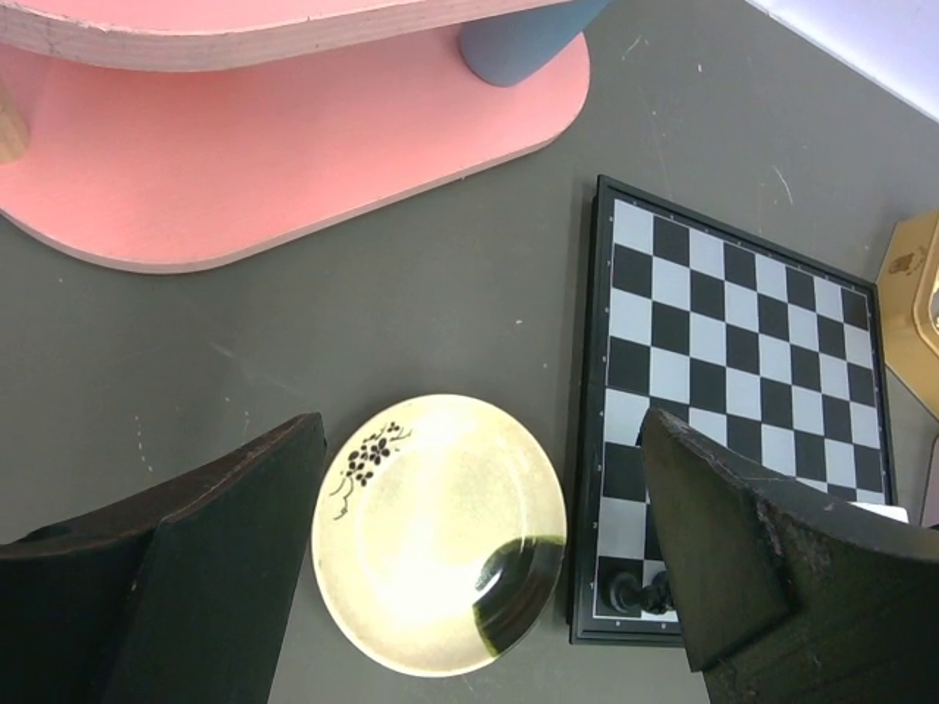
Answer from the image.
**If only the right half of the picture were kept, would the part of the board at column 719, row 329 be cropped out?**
no

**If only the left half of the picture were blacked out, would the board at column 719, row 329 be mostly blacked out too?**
no

